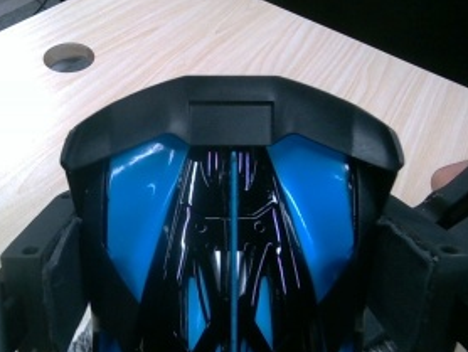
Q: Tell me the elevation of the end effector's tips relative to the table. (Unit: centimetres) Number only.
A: 13.2
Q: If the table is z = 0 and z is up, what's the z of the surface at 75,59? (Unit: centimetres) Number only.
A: 0.0
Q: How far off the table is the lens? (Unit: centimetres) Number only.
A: 22.7
